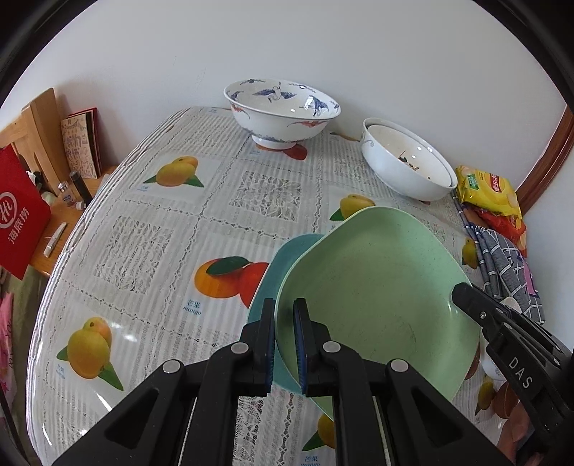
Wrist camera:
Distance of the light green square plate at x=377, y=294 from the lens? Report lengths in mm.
~141 millimeters

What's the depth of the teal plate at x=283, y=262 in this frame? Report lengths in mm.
~189 millimeters

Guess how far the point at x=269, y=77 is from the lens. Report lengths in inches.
~13.0 inches

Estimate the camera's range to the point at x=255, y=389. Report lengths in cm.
~6.4 centimeters

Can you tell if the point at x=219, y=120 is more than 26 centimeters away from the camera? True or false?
true

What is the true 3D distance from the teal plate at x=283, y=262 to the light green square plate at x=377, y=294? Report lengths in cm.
~8.3 centimeters

